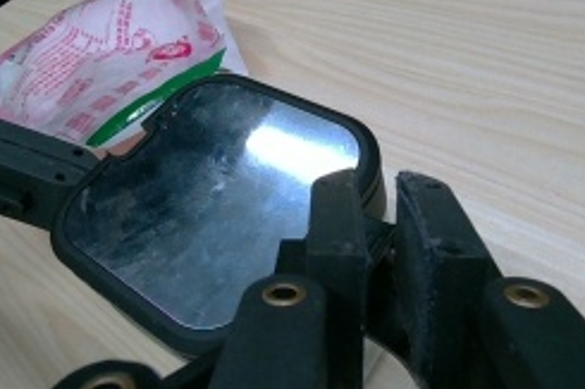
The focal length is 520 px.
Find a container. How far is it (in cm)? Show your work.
Location: (208, 211)
Edge pixels: (118, 306), (327, 110)
Size in the image = √((327 − 118)² + (306 − 110)²) = 287 px
True size ≈ 6.6 cm
Distance = focal length × true size / size in the image = 520 × 6.6 / 287 = 12.0 cm
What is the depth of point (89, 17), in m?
0.306
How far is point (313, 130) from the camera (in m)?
0.127
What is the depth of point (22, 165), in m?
0.146
